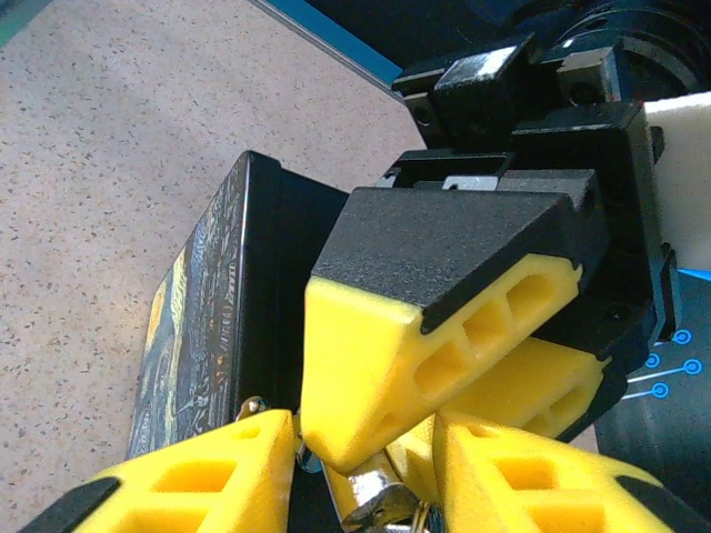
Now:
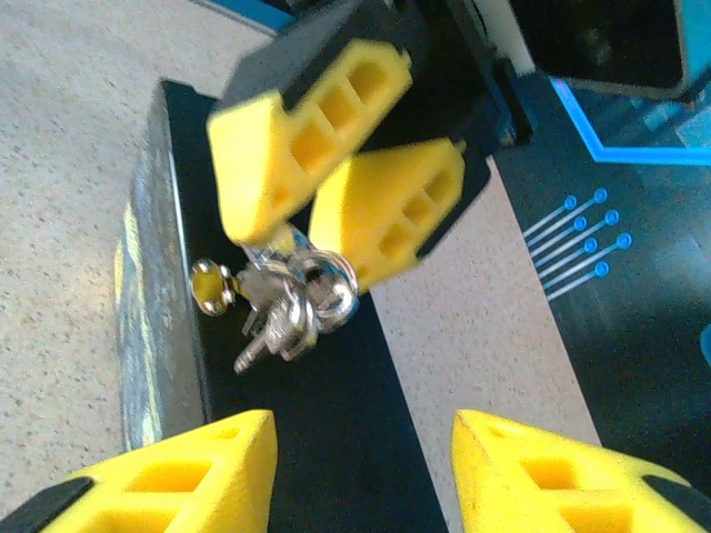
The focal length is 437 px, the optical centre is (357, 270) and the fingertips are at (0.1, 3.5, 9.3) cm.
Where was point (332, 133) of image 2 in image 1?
[468, 353]
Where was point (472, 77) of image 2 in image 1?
[637, 279]
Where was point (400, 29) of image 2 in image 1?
[582, 237]
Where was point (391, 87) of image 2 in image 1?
[552, 302]
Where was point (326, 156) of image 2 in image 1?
[453, 375]
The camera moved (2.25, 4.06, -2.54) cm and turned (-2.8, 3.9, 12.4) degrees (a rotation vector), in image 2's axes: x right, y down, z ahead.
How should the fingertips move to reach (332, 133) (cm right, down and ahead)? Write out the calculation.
Match in image 1: (468, 353)
Lens distortion: small
Without the rotation = (468, 353) rotated by (2.8, -3.9, -12.4) degrees = (449, 308)
Parallax in y = 308 − 133 = 175 px
Pixels from centre = 308 − 270 = 38 px
Depth = (focal length × move down − pixels from centre × move ahead) ÷ parallax = (437 × 4.06 − 38 × (-2.54)) ÷ 175 = (1774.22 − (-96.52)) ÷ 175 = 1870.74 ÷ 175 = 10.7 cm
Right of the camera = (x − centre x) × depth ÷ focal length = (332 − 357) × 10.7 ÷ 437 = -0.6 cm
Down from the camera = (y − centre y) × depth ÷ focal length = (133 − 270) × 10.7 ÷ 437 = -3.4 cm
From the fingertips = (right, down, depth) − fingertips = (-0.6, -3.4, 10.7) − (0.1, 3.5, 9.3) = (-0.7, -6.9, 1.4) cm
Would closing now pinch that exact spot? no
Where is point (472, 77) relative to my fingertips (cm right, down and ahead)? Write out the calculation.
Match in image 1: (637, 279)
Lens distortion: small
Without the rotation = (637, 279) rotated by (2.8, -3.9, -12.4) degrees = (591, 203)
Parallax in y = 203 − 77 = 126 px
Pixels from centre = 203 − 270 = -67 px
Depth = (focal length × move down − pixels from centre × move ahead) ÷ parallax = (437 × 4.06 − (-67) × (-2.54)) ÷ 126 = (1774.22 − 170.18) ÷ 126 = 1604.04 ÷ 126 = 12.7 cm
Right of the camera = (x − centre x) × depth ÷ focal length = (472 − 357) × 12.7 ÷ 437 = 3.3 cm
Down from the camera = (y − centre y) × depth ÷ focal length = (77 − 270) × 12.7 ÷ 437 = -5.6 cm
From the fingertips = (right, down, depth) − fingertips = (3.3, -5.6, 12.7) − (0.1, 3.5, 9.3) = (3.2, -9.1, 3.4) cm
Would closing now pinch that exact spot? no
